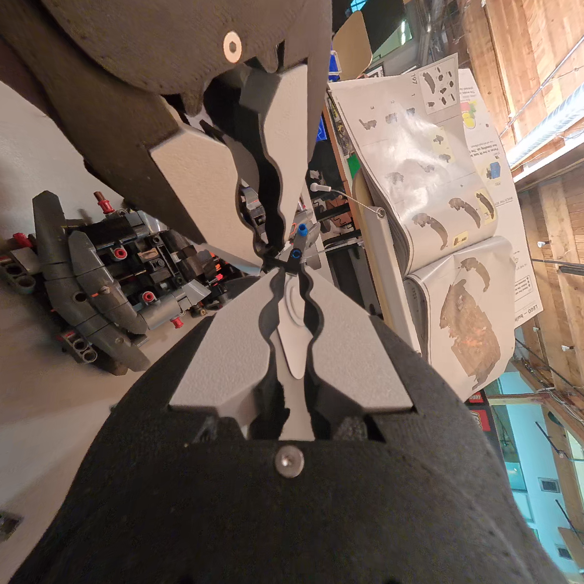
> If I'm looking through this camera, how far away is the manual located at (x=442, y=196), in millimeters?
~333 mm.
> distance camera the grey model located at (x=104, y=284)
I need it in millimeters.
~142 mm.
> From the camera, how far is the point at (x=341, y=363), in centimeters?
~7.5 cm.
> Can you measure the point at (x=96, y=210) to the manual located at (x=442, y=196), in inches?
~15.3 in.
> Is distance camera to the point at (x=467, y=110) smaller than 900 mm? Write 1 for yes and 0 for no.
1
